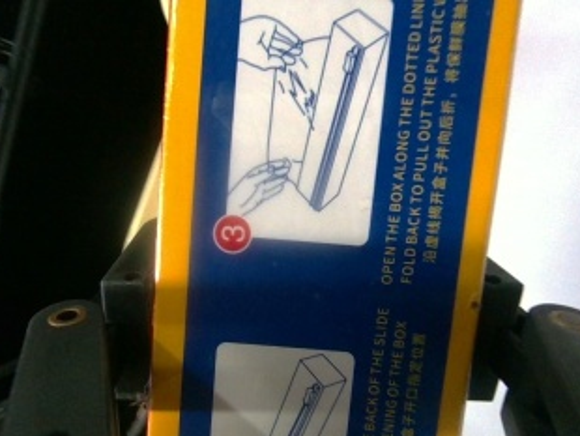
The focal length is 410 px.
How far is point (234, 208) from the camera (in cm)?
7.0
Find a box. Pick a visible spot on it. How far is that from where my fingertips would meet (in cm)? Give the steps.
Where the fingertips would meet: at (282, 248), depth ≈ 11.2 cm
Box: at (337, 96), depth ≈ 6.7 cm
Forward = object depth − fingertip depth = 6.7 − 11.2 = -4.5 cm
Right of the fingertips ≈ 0.6 cm
Down from the fingertips ≈ -2.8 cm
Straight-line distance = √(forward² + right² + down²) = √((-4.5)² + 0.6² + (-2.8)²) = 5.3 cm
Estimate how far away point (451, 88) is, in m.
0.066
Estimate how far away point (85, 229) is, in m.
1.079
